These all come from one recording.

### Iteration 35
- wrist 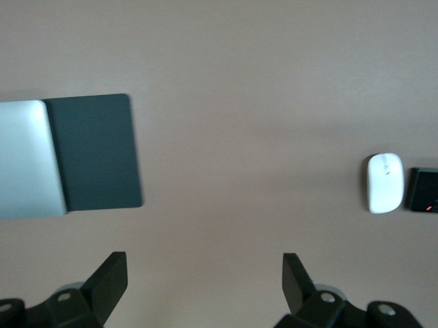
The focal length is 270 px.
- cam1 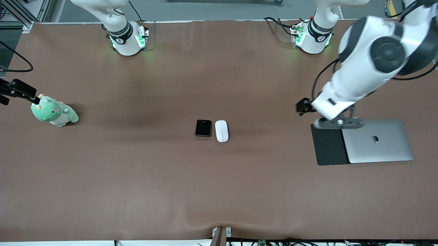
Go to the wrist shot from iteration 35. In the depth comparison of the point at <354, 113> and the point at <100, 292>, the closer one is the point at <100, 292>.

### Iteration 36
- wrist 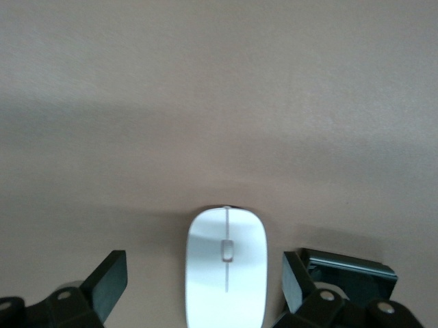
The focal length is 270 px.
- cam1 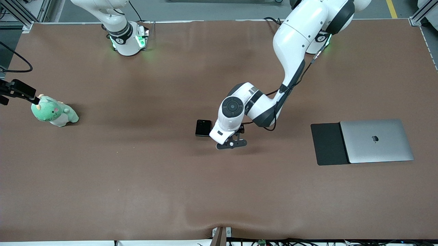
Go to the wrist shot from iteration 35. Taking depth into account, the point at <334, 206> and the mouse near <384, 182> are 9.7 cm apart.
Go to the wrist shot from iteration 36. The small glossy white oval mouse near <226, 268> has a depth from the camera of 18.2 cm.
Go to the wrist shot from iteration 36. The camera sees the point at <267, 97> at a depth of 18.2 cm.
